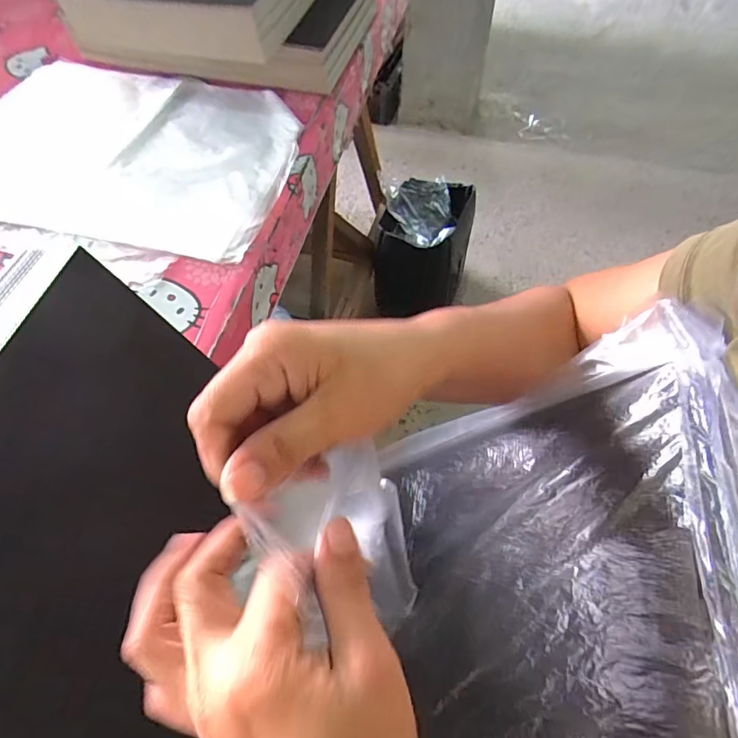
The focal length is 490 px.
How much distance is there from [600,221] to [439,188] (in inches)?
31.90

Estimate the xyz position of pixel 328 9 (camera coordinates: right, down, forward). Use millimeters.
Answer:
(-66, -581, 794)

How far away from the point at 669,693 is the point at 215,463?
20.3 centimetres

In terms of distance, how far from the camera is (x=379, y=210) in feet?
4.78

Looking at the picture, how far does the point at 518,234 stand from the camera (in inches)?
69.90

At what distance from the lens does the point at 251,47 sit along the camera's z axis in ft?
1.86

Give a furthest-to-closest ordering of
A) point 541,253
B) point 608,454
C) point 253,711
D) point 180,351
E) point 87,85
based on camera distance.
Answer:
1. point 541,253
2. point 87,85
3. point 180,351
4. point 608,454
5. point 253,711

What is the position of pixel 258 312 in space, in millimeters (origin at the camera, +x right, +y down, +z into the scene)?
(-118, -61, 525)

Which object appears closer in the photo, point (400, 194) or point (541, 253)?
point (400, 194)

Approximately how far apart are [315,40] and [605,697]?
0.99 meters

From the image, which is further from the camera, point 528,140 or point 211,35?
point 528,140

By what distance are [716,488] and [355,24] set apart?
76.1 cm

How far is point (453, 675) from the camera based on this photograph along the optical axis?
0.957 feet

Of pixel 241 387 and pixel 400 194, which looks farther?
pixel 400 194

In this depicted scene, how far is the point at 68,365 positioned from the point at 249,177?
327mm

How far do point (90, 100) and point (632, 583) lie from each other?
2.784 feet

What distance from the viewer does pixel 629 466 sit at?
0.25 meters

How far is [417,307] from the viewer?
1.61 metres

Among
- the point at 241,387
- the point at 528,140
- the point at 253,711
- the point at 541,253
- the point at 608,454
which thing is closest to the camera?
the point at 253,711

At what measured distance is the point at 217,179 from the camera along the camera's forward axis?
0.58 metres

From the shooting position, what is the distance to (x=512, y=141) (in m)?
2.07

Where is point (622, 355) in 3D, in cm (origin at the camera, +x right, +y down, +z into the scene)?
(14.5, -0.8, 28.2)

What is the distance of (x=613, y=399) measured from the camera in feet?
0.91
